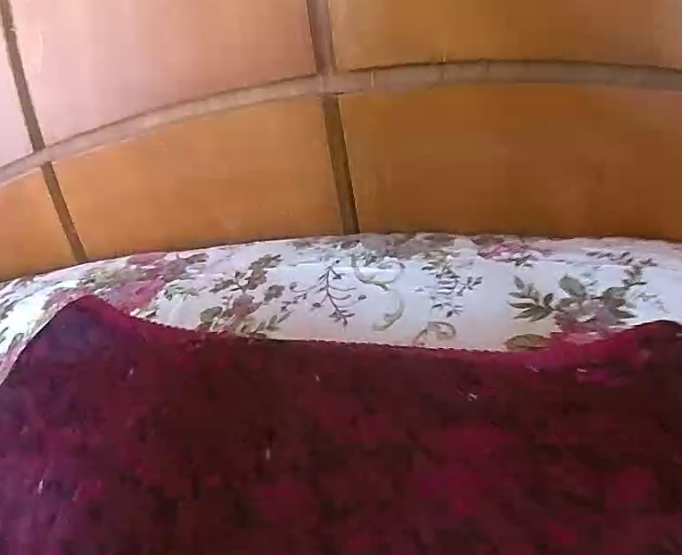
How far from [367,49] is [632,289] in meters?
0.313

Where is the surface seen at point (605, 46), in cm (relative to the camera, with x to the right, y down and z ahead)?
(21.0, -21.3, 41.1)

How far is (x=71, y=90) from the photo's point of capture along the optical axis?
1.888 ft

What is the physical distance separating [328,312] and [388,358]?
5.10 inches

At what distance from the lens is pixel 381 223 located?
22.16 inches

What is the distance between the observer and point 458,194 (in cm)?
52.4

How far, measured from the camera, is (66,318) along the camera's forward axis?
331mm

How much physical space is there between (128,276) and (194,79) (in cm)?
20.8

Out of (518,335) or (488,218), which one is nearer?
(518,335)

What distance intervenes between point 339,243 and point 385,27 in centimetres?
20.4

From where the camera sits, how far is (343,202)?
1.852 ft

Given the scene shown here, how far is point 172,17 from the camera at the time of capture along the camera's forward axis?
1.667ft

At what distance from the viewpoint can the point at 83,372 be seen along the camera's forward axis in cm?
29.6

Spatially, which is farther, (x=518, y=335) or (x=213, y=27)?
(x=213, y=27)

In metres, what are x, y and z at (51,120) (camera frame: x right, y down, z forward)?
(-0.366, -0.213, 0.604)

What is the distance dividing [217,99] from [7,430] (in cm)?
38.4

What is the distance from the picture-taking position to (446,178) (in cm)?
52.0

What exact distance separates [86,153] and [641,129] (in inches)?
23.65

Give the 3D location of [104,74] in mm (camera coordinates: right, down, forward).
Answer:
(-273, -239, 556)

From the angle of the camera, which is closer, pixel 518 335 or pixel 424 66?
pixel 518 335

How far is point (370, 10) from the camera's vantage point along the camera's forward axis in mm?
461
